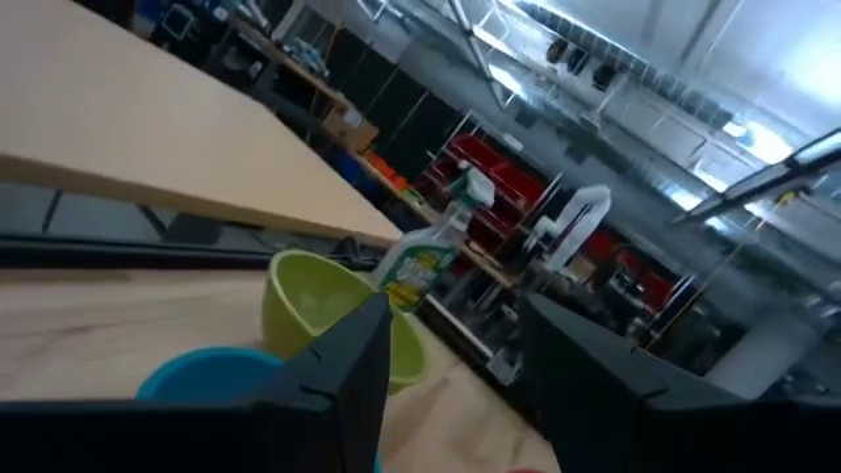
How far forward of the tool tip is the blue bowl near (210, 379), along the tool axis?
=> The approach depth from the fingertips to the blue bowl near (210, 379) is about 125 mm.
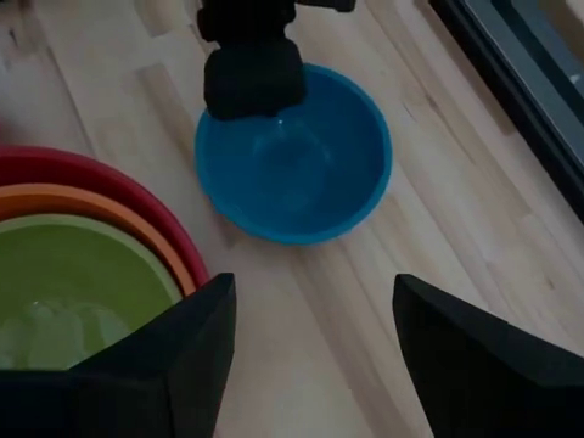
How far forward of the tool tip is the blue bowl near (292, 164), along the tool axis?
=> The approach depth from the fingertips to the blue bowl near (292, 164) is about 272 mm.
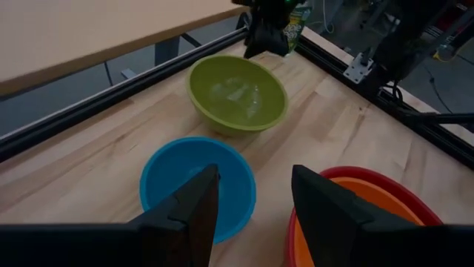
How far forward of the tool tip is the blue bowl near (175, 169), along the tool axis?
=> The approach depth from the fingertips to the blue bowl near (175, 169) is about 225 mm.
